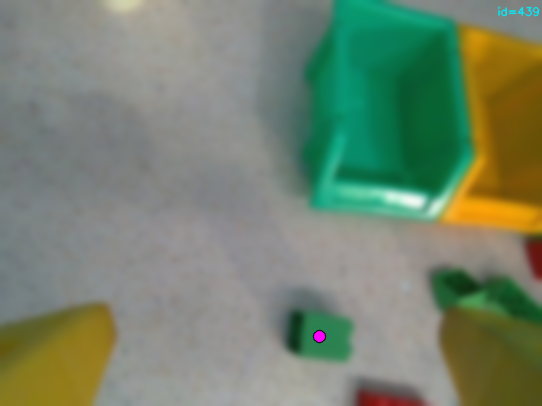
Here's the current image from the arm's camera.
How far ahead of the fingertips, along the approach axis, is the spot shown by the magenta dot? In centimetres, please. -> 10.4 cm
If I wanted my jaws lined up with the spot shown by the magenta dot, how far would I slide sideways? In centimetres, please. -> right by 3.3 cm
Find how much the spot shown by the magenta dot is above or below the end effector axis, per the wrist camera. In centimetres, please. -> down by 12.5 cm
